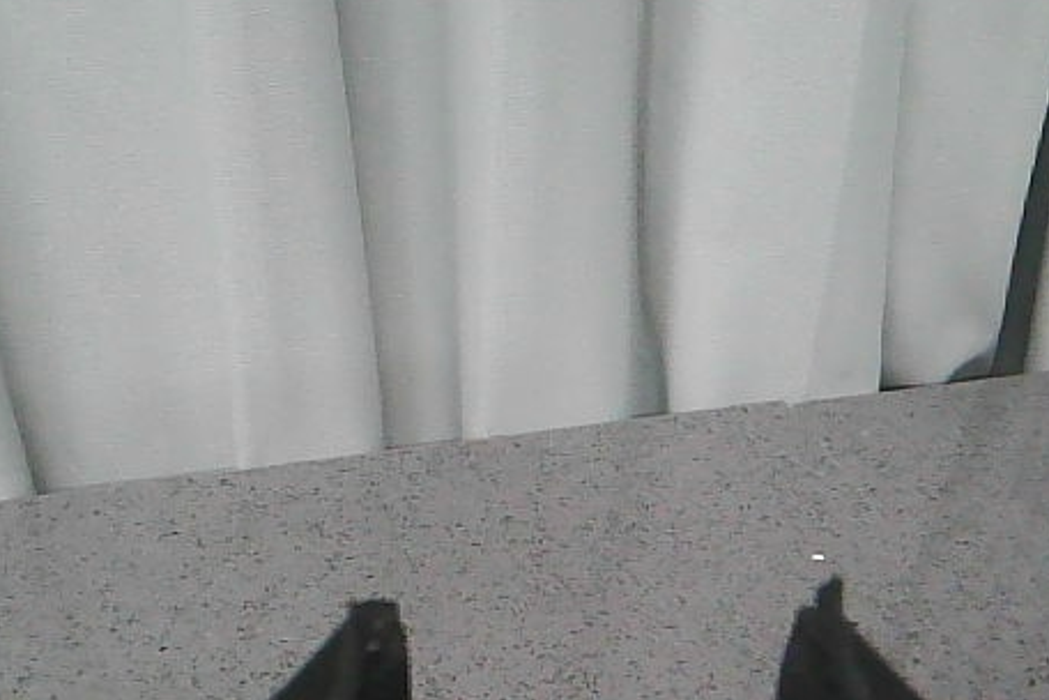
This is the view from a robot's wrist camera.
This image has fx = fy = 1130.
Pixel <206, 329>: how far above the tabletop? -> 6.9 cm
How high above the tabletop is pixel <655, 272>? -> 7.3 cm
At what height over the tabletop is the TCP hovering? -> 24.9 cm
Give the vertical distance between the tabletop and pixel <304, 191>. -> 14.5 cm
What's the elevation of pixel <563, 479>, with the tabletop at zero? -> 0.0 cm
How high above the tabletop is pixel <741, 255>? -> 9.1 cm
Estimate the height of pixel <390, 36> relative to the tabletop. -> 19.9 cm
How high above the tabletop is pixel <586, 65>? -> 18.9 cm
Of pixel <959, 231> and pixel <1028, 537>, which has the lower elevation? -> Pixel <1028, 537>
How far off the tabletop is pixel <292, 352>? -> 6.5 cm
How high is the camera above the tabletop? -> 33.7 cm
